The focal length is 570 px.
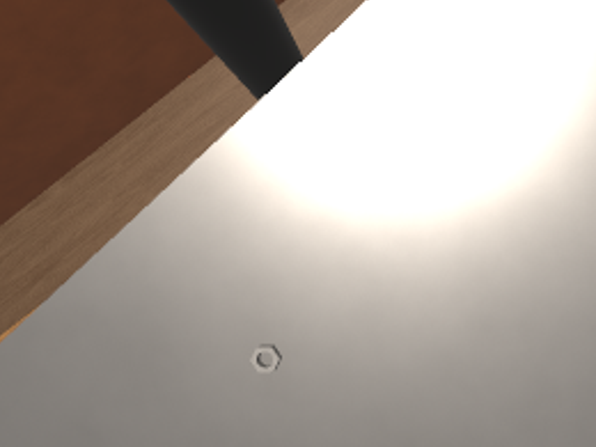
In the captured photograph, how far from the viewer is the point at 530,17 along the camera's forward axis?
0.931ft

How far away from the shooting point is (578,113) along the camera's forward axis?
276 millimetres

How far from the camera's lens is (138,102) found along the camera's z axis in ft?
3.254

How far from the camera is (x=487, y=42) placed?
287 mm

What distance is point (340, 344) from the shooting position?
290mm

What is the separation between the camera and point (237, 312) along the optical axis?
0.989ft

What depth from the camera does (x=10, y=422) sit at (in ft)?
1.049

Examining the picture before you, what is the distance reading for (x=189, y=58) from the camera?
97.3 centimetres
